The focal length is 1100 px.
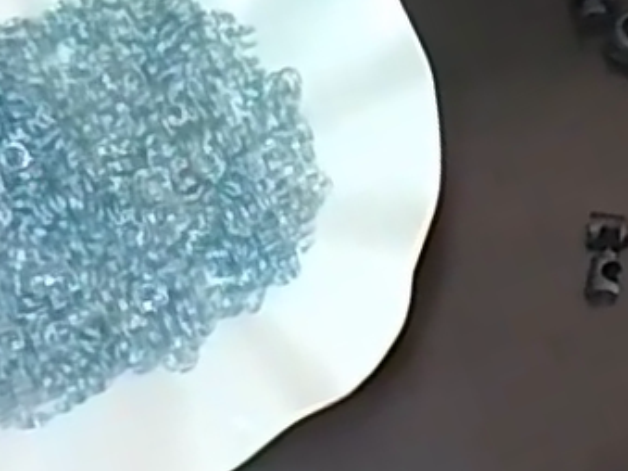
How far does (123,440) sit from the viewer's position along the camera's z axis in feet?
0.961

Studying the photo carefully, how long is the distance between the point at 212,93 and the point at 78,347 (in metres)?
0.081

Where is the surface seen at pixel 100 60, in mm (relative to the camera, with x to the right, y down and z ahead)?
(-62, -52, 336)

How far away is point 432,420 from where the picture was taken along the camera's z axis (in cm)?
29.9

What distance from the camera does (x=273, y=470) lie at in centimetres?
29.9

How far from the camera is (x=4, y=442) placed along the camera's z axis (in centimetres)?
29.6

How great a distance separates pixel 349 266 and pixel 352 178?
26mm

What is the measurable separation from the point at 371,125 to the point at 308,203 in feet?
0.093

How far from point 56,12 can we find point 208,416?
5.28 inches

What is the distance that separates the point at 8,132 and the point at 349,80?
9.7 cm

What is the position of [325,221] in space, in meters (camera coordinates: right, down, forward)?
(0.004, -0.004, 0.308)

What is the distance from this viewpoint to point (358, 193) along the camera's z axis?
1.009 feet

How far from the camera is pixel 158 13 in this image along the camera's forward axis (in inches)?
13.32

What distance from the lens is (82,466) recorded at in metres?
0.291

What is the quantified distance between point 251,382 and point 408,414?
0.142ft

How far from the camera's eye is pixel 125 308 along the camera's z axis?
1.016 feet

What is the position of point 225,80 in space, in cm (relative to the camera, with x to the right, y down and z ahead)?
(-2.5, -4.6, 33.0)

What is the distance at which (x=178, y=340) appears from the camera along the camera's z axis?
0.306 meters
